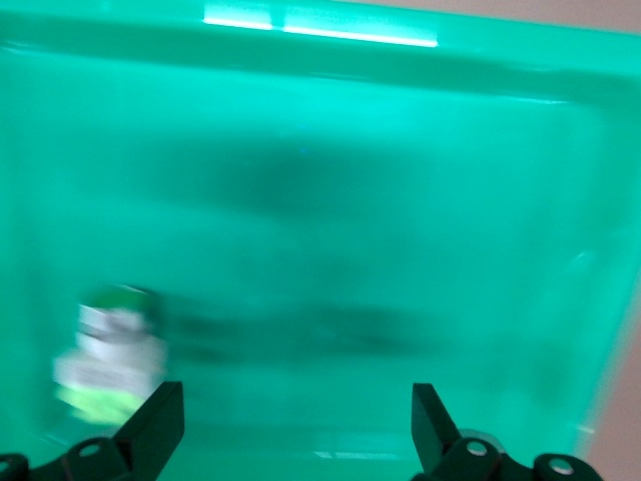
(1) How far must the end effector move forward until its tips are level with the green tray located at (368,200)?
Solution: 3.6cm.
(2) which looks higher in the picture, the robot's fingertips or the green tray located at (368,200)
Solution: The green tray located at (368,200).
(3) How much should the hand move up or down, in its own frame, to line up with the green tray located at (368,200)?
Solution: Up 8.1cm.
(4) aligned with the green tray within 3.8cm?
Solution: Nope.
